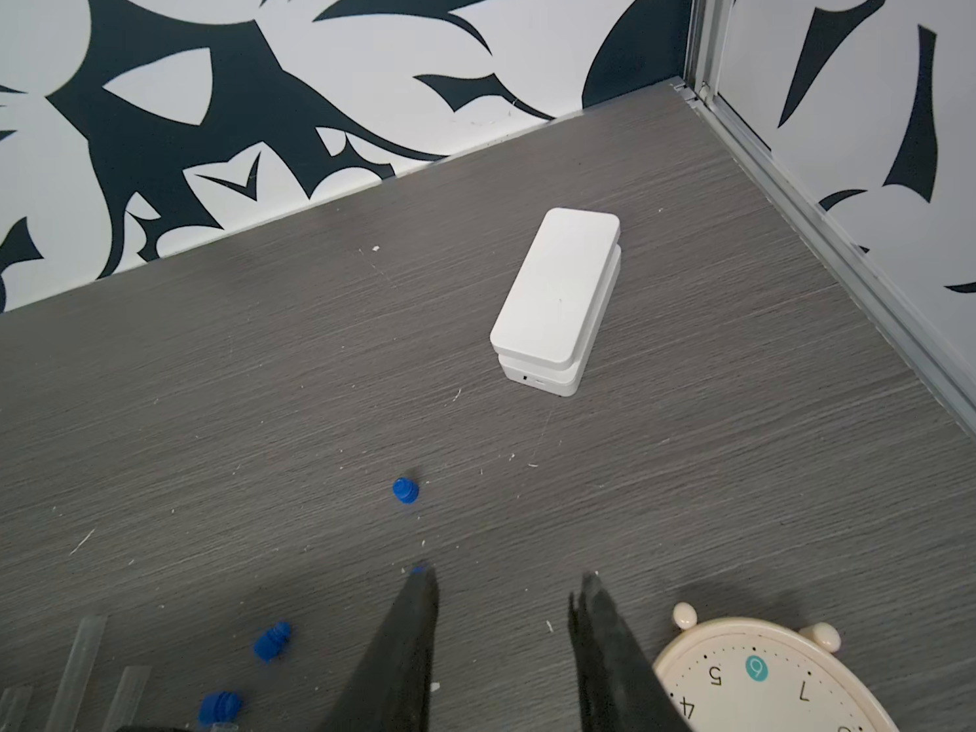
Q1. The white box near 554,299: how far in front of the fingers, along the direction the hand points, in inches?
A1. Looks like 10.2 inches.

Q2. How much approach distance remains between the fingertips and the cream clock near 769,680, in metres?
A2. 0.067 metres more.

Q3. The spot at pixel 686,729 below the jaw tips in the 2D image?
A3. Yes.

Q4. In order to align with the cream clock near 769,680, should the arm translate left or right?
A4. Looks like right.

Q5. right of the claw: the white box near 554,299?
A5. yes

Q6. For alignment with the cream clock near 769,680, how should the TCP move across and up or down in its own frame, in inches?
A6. Move the gripper 5.0 inches right and 6.1 inches down.

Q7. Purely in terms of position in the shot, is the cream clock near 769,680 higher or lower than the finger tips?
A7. In the shot, the cream clock near 769,680 appears lower than the finger tips.

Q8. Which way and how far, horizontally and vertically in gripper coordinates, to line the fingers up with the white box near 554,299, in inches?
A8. The in-plane displacement from the gripper axis to the white box near 554,299 amounts to 1.0 inches right and 1.4 inches down.

